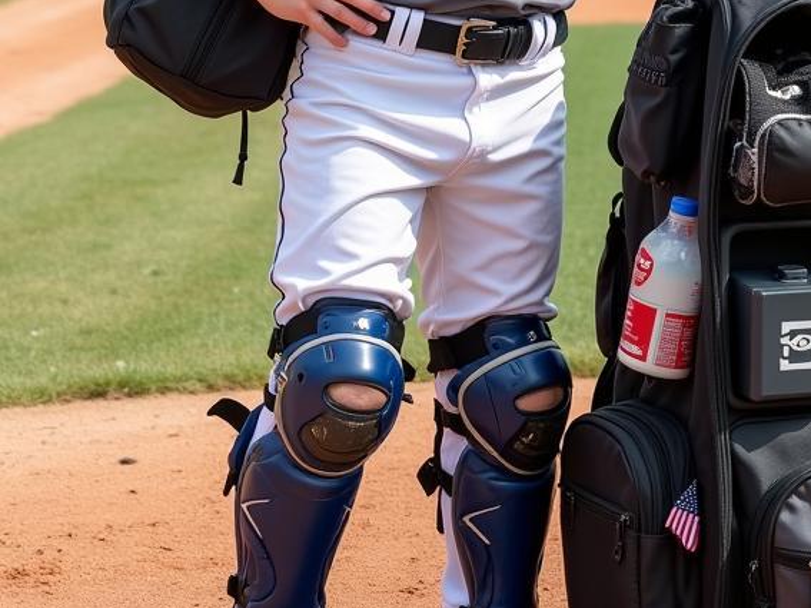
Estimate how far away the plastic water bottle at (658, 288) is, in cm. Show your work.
Edge pixels: (684, 196), (651, 377)
Real span ≈ 27.5 cm
Apparent span = √((684 - 651)² + (377 - 196)²) = 184 px
Focal length ≈ 4380 px
Distance = focal length × real span / apparent span = 4380 × 27.5 / 184 = 654.6 cm
